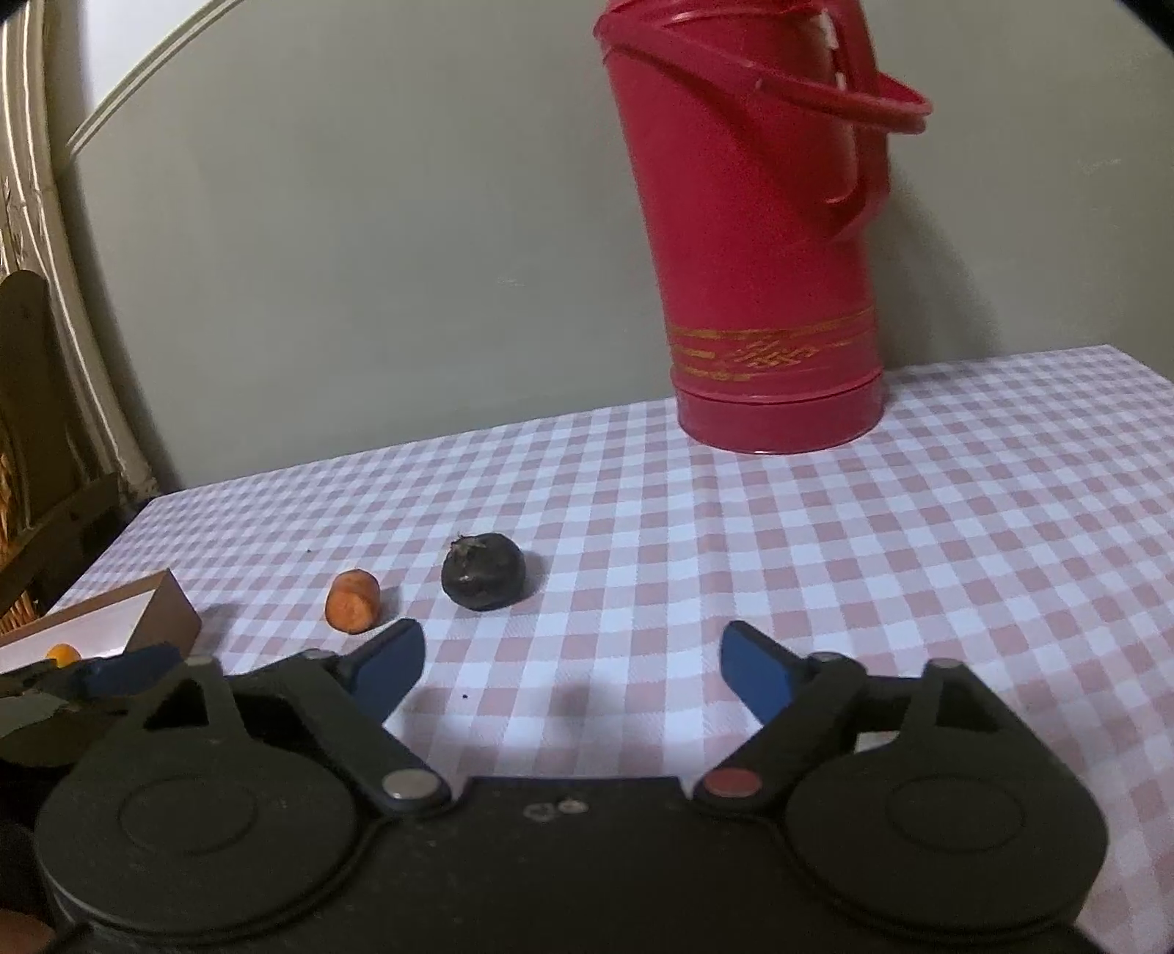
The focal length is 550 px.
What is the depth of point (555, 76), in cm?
34.1
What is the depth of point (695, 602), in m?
0.229
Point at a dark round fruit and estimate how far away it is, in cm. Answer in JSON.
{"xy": [483, 574], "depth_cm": 25.0}
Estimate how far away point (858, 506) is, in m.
0.254
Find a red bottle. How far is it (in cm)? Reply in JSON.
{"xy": [756, 130], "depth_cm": 22.5}
